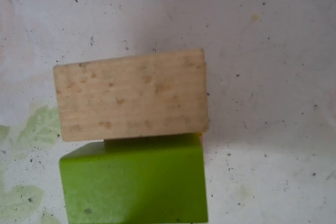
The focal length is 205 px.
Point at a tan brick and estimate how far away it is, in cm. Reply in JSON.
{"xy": [132, 95], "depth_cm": 7.8}
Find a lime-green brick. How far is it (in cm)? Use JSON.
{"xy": [132, 183], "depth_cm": 8.2}
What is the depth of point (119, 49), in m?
0.150
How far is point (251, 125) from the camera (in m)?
0.144
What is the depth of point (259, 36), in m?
0.136
